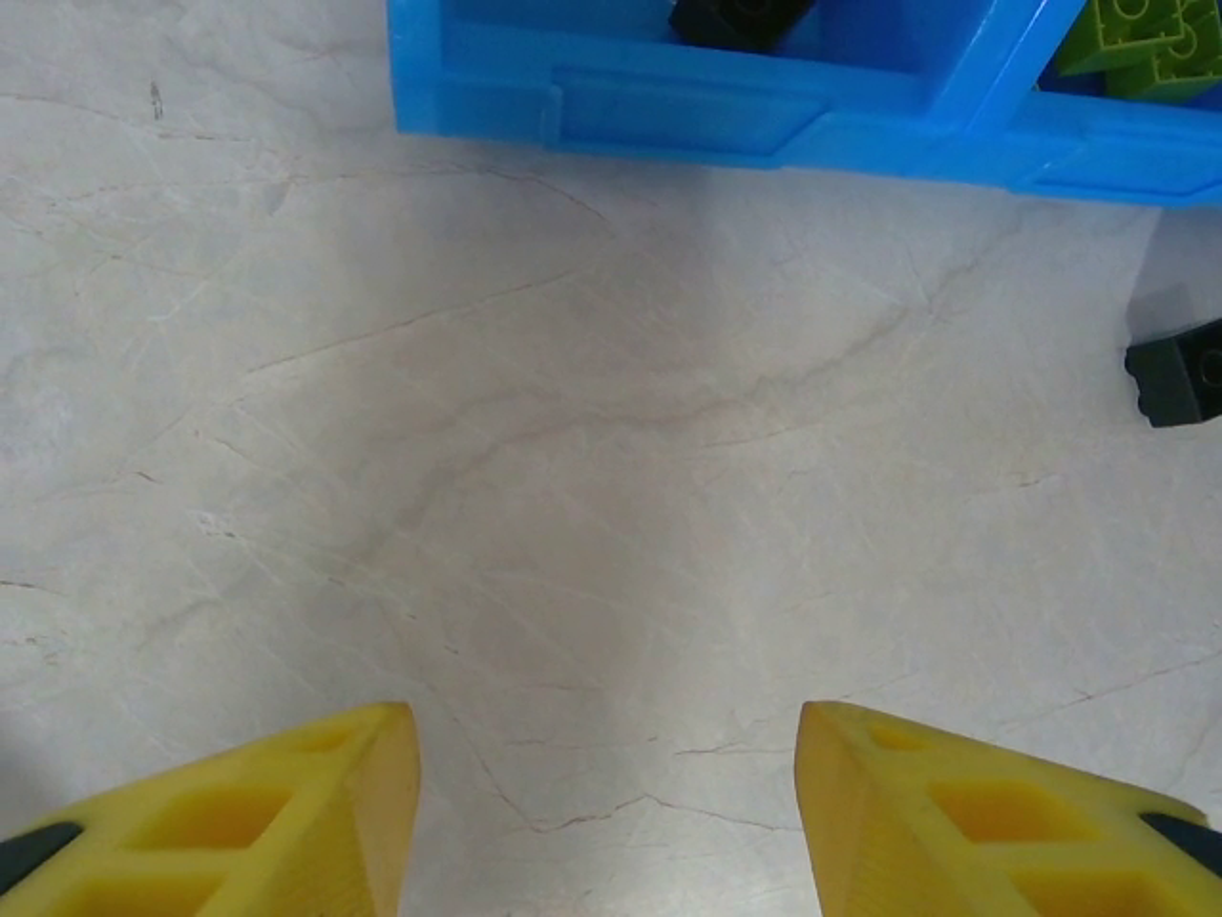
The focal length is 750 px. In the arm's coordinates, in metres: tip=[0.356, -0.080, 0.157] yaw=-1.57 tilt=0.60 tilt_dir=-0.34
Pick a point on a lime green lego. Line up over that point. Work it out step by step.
Lime green lego: at (1117, 33)
Spot straight below the gripper: (500, 624)
Offset right in the picture ≈ 0.200 m
Offset up in the picture ≈ 0.194 m
Picture right, in the arm's axes = (cos(yaw), sin(yaw)) = (cos(-1.57), sin(-1.57)) = (0.001, -1.000)
Picture up, in the arm's axes = (-sin(yaw), cos(yaw)) = (1.000, 0.001)
Move = offset right × picture right + offset up × picture up = 0.200 × (0.001, -1.000) + 0.194 × (1.000, 0.001) = (0.194, -0.200) m
Goal = tip + move = (0.356, -0.080) + (0.194, -0.200) = (0.550, -0.280) m
Length of the move = √(0.194² + (-0.200)²) = 0.279 m
Lined up before the move (within 0.02 m)? 0.279 ≥ 0.02, so no
